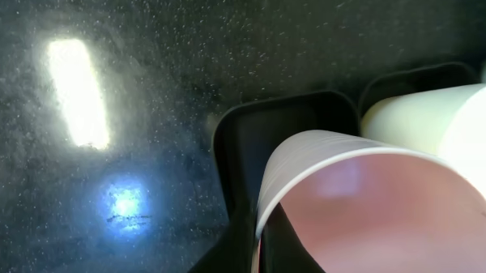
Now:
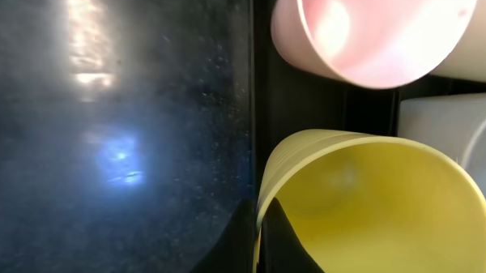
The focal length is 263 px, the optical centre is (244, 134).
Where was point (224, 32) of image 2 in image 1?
[204, 174]
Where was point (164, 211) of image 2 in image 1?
out of view
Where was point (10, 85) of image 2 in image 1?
[12, 268]
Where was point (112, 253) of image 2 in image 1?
out of view
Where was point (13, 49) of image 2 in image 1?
[10, 236]
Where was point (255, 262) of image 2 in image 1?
on the gripper
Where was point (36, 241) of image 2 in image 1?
out of view
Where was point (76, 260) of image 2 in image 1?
out of view
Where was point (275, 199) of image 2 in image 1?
on the gripper
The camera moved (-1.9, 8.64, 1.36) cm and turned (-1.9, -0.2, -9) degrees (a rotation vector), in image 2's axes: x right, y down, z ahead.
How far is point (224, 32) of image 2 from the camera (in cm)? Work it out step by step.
Same point in image 1: (204, 174)
Lens distortion: small
Without the rotation = (204, 174) rotated by (1.9, 0.2, 9) degrees = (200, 159)
Disparity in y = 159 - 32 = 127 px
Pixels from centre = 159 - 134 = 25 px
Depth = (focal length * move down - pixels from centre * move ahead) / disparity = (263 * 8.64 - 25 * 1.36) / 127 = (2272.32 - 34) / 127 = 2238.32 / 127 = 17.6 cm
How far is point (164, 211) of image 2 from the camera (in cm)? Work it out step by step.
Same point in image 1: out of view, so can't triangulate
Depth by eye: about 19.0 cm
